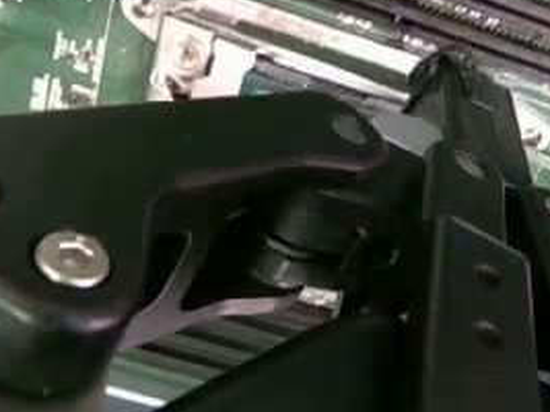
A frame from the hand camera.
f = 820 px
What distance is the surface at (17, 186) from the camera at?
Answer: About 8.3cm
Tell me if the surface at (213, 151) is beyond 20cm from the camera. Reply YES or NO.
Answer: NO
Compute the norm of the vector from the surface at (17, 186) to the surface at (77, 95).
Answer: About 12.6cm
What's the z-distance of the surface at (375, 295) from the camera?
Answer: About 10.4cm
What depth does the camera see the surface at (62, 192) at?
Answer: About 8.5cm
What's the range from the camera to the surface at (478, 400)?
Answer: About 7.4cm
